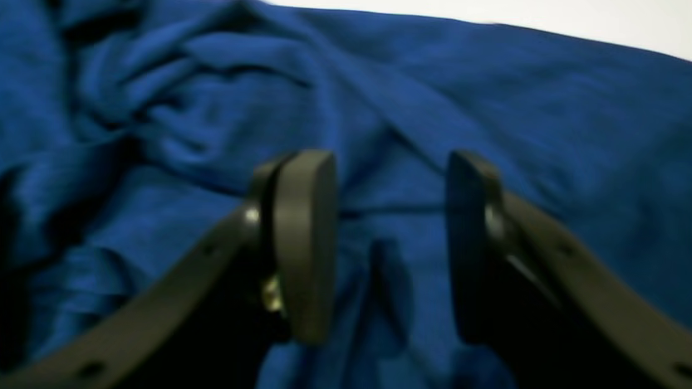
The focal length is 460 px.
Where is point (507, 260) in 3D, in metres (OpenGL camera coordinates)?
(0.029, -0.012, -0.078)

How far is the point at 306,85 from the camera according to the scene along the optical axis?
0.658 ft

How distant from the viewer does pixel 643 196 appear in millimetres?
160

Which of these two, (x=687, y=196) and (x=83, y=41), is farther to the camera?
(x=83, y=41)

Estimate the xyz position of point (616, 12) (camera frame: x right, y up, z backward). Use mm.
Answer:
(115, 78, -181)

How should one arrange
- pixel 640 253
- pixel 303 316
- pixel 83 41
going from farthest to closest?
pixel 83 41 → pixel 640 253 → pixel 303 316

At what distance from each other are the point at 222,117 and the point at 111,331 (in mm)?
149

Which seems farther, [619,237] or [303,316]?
[619,237]

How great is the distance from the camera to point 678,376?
46 millimetres

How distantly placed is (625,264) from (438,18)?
0.129 meters

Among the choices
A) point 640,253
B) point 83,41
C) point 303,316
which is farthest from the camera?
point 83,41

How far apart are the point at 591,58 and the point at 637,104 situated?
2.7 centimetres

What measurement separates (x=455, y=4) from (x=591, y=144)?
3.54 inches

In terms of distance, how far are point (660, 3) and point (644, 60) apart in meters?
0.028

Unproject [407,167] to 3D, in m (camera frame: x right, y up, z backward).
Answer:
(0.026, 0.011, -0.187)

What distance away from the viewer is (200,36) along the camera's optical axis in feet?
0.697

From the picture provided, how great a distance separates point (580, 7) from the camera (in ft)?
0.611

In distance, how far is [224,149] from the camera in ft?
0.658

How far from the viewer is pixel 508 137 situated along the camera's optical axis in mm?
178

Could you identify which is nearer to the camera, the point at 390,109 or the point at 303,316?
the point at 303,316

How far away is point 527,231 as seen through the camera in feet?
0.263

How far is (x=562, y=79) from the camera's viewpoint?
180mm

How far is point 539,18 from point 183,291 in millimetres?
185
